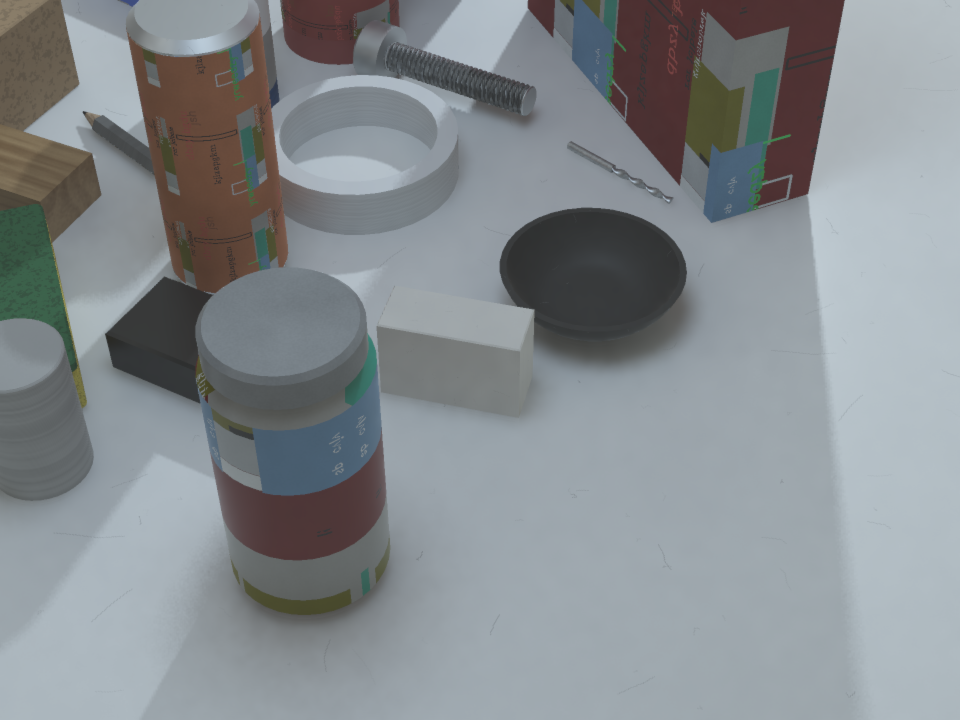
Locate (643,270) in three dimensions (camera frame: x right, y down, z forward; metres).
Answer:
(0.073, -0.040, 0.684)

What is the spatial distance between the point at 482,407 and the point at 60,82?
31.2cm

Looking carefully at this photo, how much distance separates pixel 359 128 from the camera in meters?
0.774

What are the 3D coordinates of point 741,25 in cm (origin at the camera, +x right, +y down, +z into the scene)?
(11.0, -14.1, 64.4)

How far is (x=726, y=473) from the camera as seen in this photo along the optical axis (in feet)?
2.001

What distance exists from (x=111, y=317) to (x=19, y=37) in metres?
0.168

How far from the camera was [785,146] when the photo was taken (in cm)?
70.5

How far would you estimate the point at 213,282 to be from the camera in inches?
26.56

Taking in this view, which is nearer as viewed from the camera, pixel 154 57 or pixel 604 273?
pixel 154 57

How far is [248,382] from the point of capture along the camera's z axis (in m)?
0.474

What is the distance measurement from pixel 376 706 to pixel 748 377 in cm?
22.0

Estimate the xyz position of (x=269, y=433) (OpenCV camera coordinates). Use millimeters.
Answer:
(-67, 23, 486)

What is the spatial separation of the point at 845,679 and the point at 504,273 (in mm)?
226

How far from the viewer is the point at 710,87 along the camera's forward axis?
0.681 metres

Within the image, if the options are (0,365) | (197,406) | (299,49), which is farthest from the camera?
(299,49)

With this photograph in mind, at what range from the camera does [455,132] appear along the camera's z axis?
73.1 cm

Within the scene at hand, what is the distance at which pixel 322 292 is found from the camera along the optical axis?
0.501 metres

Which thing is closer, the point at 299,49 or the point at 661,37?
the point at 661,37

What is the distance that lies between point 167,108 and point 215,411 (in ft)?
0.567

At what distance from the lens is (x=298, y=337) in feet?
1.594

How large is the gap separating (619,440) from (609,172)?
0.177m

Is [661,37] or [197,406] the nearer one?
[197,406]

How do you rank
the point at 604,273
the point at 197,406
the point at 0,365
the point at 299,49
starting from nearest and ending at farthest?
the point at 0,365, the point at 197,406, the point at 604,273, the point at 299,49
